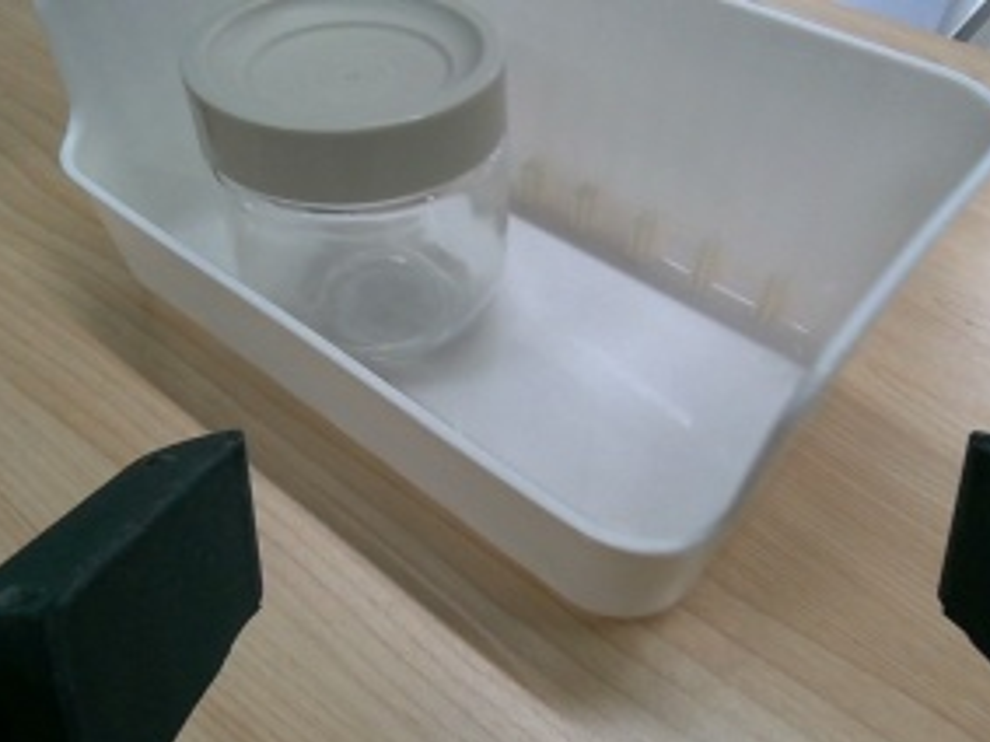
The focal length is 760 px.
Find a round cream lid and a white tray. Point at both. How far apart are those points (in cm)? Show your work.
Round cream lid: at (344, 89), depth ≈ 18.5 cm
White tray: at (750, 155), depth ≈ 22.8 cm
Difference in the image plane ≈ 11.1 cm
Depth difference = 22.8 - 18.5 = 4.3 cm
Total distance = sqrt(difference in the image plane^2 + depth difference^2) = sqrt(11.1^2 + 4.3^2) = 11.9 cm
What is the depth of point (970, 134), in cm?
18.3
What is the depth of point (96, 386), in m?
0.232
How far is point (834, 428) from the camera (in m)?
0.232
